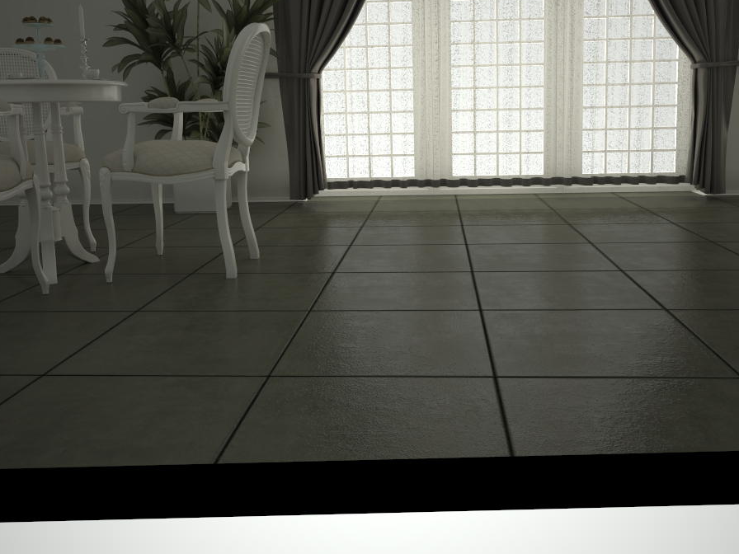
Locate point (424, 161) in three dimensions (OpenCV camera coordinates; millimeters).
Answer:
(405, -848, 5324)

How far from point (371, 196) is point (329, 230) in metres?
1.58

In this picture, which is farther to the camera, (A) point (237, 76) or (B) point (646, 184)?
(B) point (646, 184)

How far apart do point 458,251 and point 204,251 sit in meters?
1.26

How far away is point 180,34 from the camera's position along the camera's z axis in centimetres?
463

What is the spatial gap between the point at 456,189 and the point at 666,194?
5.14ft

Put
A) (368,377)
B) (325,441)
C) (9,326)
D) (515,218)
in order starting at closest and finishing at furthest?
(325,441), (368,377), (9,326), (515,218)

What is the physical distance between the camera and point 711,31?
4.74 metres

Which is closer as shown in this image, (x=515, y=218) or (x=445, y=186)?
(x=515, y=218)

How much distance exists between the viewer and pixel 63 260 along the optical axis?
3.52 m

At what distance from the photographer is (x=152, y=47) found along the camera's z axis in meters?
4.84

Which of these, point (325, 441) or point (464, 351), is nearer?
point (325, 441)

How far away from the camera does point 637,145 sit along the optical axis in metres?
5.12

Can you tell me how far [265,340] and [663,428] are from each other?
1157mm

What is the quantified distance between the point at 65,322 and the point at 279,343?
800 mm

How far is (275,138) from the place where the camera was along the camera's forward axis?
17.9 ft

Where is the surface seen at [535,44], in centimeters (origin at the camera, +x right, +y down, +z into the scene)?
(120, -167, 510)

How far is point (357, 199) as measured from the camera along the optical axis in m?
5.57

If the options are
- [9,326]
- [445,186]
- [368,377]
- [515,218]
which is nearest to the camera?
[368,377]

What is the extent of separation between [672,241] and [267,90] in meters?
3.14

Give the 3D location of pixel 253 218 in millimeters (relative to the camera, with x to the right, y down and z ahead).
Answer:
(-753, -383, 4730)

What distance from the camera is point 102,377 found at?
1.97 meters

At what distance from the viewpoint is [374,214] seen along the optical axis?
4733 mm
